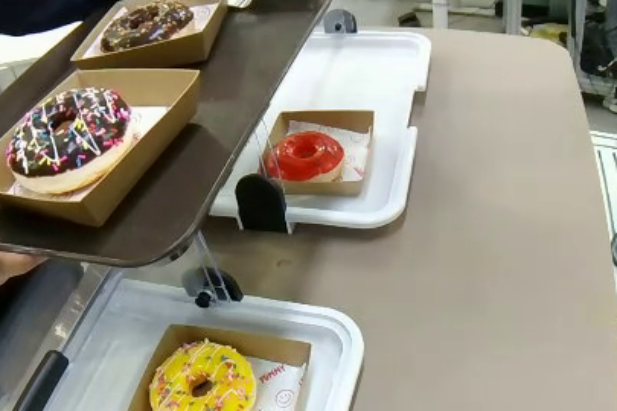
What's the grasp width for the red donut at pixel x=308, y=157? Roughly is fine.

8 cm

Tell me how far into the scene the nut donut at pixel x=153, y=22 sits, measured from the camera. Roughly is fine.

47 cm

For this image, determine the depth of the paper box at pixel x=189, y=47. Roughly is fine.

44 cm

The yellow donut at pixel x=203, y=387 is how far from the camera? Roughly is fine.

48 cm

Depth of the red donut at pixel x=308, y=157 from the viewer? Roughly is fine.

66 cm

